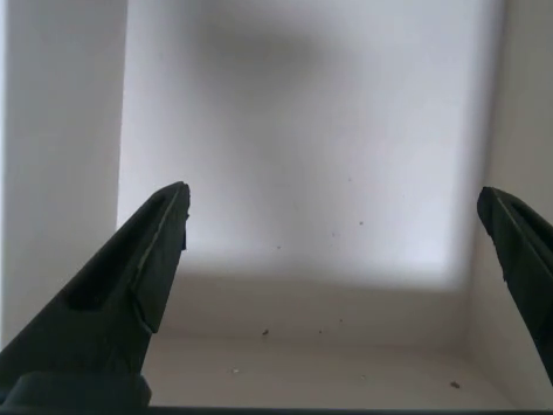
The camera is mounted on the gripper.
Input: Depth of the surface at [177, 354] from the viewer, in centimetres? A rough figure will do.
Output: around 33 centimetres
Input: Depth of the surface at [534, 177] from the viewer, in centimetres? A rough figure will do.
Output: around 26 centimetres
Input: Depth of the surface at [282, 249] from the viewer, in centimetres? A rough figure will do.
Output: around 35 centimetres
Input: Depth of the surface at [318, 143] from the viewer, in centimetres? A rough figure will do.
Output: around 34 centimetres
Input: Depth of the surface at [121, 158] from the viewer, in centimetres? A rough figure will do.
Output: around 34 centimetres
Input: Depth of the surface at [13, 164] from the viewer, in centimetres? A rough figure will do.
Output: around 22 centimetres
